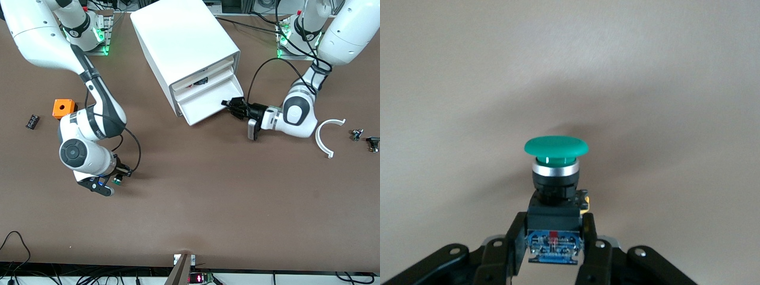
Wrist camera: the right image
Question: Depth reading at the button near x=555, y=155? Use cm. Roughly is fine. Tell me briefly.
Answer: Somewhere near 14 cm.

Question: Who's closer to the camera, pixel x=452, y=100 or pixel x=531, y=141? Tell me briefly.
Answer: That would be pixel x=531, y=141.

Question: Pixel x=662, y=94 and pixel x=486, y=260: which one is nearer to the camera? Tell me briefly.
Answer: Pixel x=486, y=260 is nearer.

